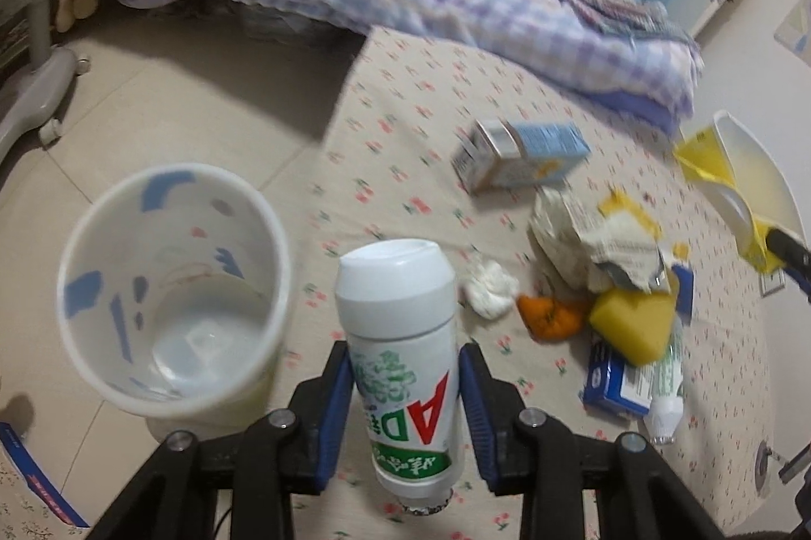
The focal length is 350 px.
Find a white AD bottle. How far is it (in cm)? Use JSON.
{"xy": [400, 352], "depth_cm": 9.3}
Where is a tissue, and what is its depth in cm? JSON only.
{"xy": [489, 286], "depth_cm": 21.6}
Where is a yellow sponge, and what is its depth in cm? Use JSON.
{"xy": [635, 322], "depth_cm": 19.0}
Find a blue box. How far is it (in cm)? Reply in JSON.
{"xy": [618, 378], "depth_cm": 20.2}
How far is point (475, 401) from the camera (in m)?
0.090
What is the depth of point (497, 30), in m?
0.377
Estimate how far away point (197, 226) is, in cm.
28.1
